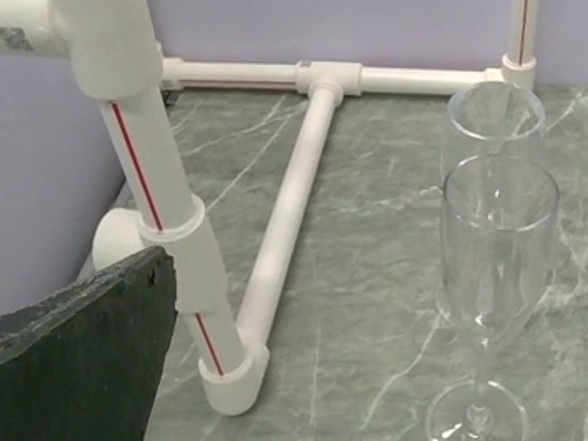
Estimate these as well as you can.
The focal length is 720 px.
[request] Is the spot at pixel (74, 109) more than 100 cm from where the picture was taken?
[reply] no
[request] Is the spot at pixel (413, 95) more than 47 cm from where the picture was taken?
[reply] yes
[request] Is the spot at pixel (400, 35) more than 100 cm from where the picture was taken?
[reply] no
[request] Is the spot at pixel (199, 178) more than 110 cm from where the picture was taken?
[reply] no
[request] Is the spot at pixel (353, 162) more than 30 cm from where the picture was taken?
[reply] yes
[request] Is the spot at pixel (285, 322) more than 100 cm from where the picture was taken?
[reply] no
